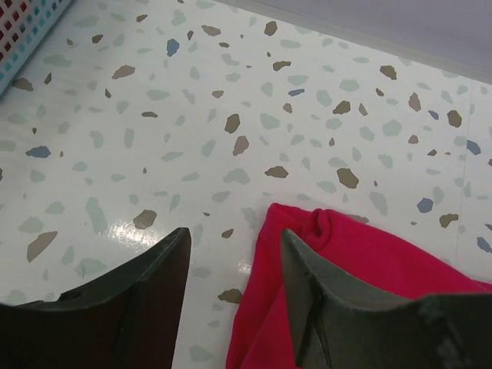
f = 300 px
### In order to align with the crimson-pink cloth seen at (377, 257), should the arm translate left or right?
Right, no doubt.

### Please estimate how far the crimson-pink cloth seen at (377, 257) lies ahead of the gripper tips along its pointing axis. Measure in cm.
2.6 cm more.

